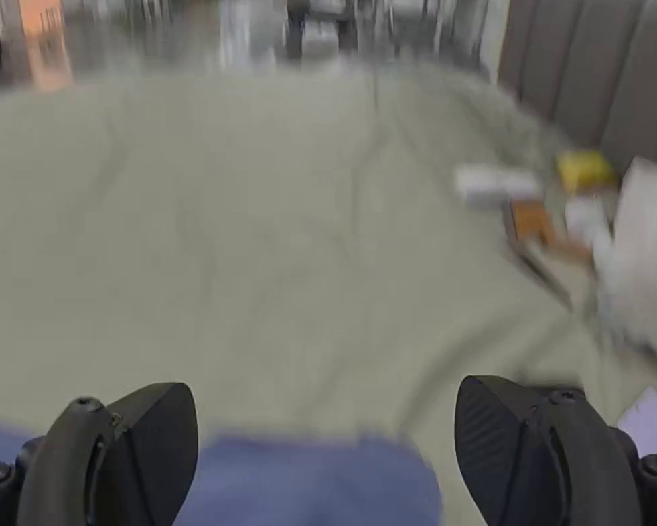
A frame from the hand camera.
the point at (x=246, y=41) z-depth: 3278 mm
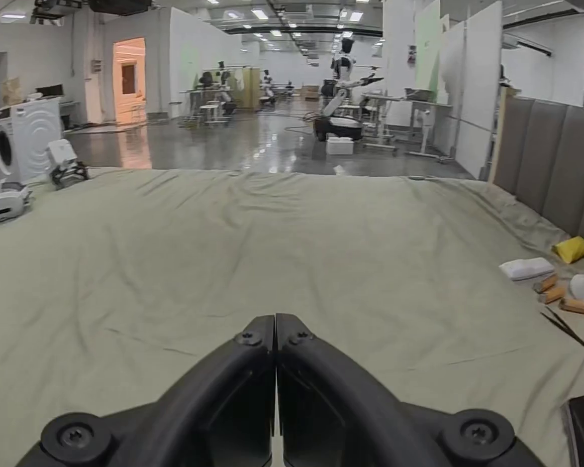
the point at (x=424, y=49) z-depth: 3210 mm
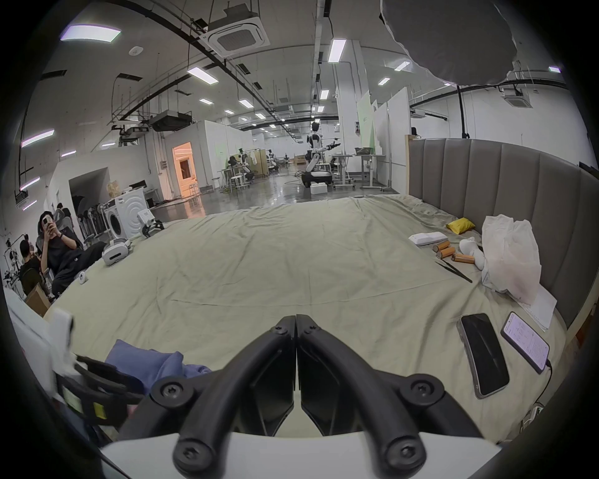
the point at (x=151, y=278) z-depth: 459 mm
